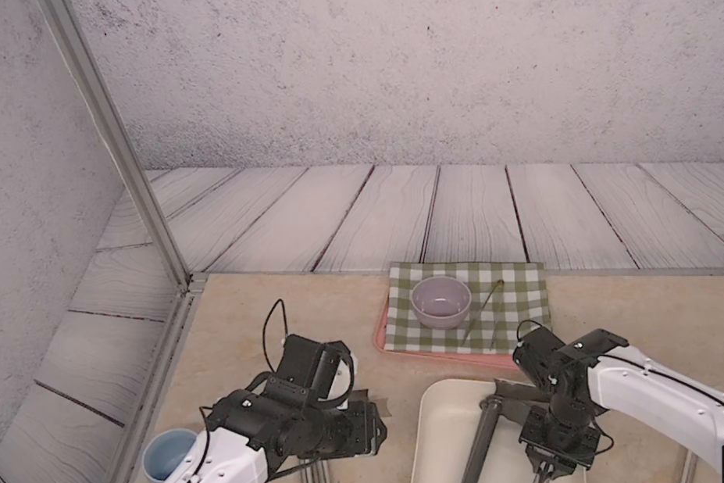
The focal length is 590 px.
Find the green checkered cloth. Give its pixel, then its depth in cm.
(494, 288), 118.8 cm
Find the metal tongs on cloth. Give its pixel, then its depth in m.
(498, 287), 1.188 m
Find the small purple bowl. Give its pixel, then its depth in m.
(433, 298), 1.140 m
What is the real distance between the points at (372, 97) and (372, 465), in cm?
61.0
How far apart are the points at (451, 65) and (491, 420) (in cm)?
57.3
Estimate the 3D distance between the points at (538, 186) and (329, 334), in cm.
48.9
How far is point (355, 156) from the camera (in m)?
1.069
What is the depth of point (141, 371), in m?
1.130
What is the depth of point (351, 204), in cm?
114.7
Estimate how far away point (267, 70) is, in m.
0.947
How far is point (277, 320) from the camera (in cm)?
116.2
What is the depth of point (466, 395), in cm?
97.1
